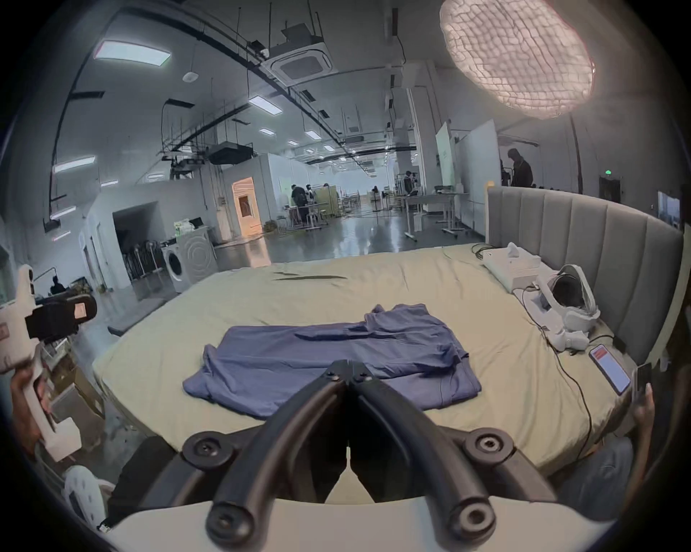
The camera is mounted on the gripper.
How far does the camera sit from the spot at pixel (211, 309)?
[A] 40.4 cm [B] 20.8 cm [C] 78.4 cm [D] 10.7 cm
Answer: C
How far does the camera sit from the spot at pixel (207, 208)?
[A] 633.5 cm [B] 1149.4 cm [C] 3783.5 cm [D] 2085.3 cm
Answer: A
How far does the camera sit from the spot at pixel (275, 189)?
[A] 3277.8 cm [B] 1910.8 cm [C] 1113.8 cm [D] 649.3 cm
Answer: D
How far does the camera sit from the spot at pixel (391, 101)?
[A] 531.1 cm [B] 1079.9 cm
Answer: A
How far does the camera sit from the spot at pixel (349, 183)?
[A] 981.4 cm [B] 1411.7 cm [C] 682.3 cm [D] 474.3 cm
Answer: C
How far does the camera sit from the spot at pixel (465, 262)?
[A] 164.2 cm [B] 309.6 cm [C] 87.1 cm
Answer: C
